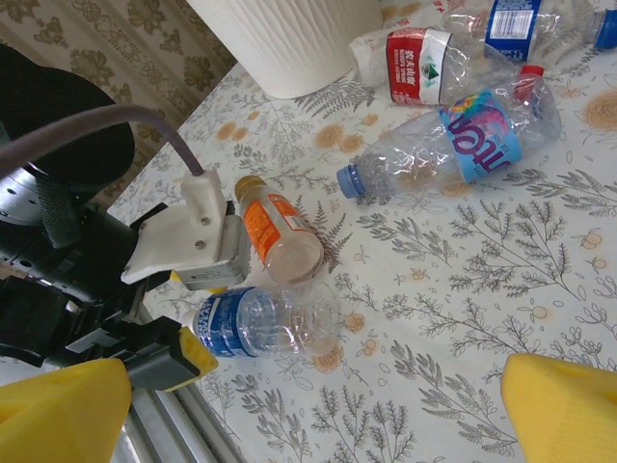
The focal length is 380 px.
nearer to lens (point (192,165) / point (297,392)) = point (192,165)
point (80,287) depth = 23.2 cm
point (512,215) distance from viewpoint = 31.6 cm
Euclidean distance point (297,392) to point (138,378) = 13.9 cm
point (426,401) depth = 27.7 cm
